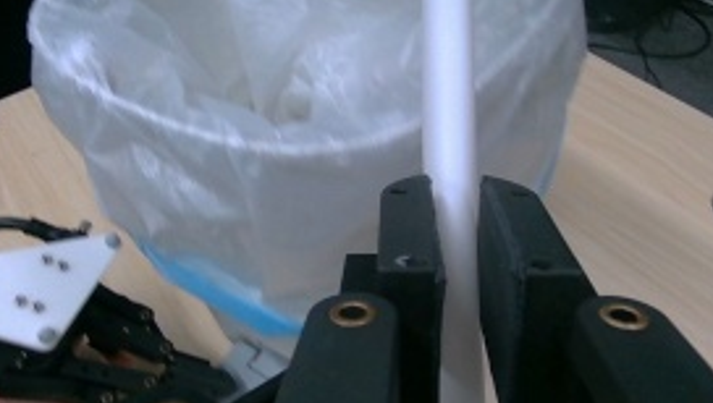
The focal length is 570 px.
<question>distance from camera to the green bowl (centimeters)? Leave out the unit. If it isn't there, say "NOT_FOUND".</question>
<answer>NOT_FOUND</answer>
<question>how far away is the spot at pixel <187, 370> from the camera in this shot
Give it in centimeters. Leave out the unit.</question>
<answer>34.2</answer>
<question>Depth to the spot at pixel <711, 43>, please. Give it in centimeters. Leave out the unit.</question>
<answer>164.5</answer>
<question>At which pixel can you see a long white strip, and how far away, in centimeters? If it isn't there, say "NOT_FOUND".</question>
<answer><446, 64>, 11.3 cm</answer>
